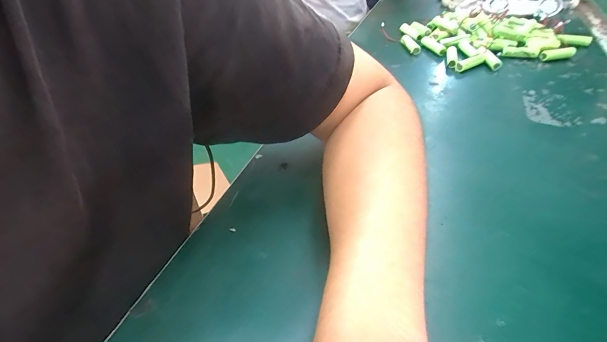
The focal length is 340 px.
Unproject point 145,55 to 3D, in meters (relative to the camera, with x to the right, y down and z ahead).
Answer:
(-0.089, -0.065, 0.193)

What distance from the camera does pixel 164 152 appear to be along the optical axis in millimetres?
233

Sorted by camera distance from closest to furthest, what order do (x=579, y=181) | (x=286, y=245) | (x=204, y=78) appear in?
(x=204, y=78) → (x=286, y=245) → (x=579, y=181)

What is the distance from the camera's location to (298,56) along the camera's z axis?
0.796 feet

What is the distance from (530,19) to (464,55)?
213 mm

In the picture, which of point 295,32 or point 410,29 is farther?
point 410,29

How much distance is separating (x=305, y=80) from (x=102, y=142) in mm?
140

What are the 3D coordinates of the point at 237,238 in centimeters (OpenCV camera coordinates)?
(-5.4, 5.5, 27.8)

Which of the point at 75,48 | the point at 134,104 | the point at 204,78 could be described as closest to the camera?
the point at 75,48

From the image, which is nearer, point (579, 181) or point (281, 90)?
point (281, 90)

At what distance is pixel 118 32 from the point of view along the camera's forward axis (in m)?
0.182

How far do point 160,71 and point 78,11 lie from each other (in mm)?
46

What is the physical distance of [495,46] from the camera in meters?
0.536

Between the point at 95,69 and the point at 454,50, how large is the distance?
1.605 ft

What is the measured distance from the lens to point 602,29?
2.096 ft

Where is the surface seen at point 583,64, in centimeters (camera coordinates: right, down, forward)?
(41.8, -15.9, 51.1)

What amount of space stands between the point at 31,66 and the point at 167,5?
0.071 meters

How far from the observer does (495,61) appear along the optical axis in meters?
0.491

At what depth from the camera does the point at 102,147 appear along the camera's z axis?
0.210 metres

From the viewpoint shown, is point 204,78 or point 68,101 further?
point 204,78

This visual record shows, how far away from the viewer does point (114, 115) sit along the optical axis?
0.205 meters

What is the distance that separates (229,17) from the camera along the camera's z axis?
0.209 metres

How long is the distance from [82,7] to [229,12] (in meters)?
0.076
